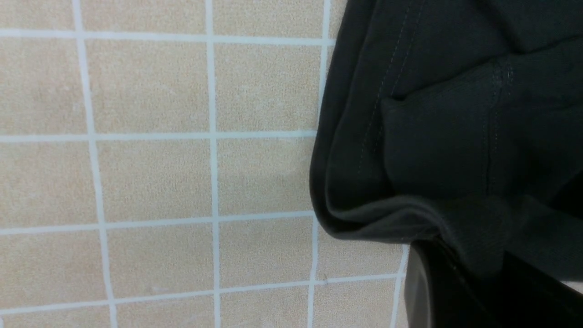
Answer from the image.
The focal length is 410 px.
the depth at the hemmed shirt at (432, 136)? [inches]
The hemmed shirt at (432, 136) sits about 7.6 inches away.
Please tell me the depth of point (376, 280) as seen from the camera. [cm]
Depth: 21.8 centimetres.
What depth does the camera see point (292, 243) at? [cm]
Somewhere near 20.0 centimetres.
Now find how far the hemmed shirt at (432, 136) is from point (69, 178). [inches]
I'd say 6.3 inches.
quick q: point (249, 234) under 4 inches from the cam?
Nope
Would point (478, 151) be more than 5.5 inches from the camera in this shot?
Yep
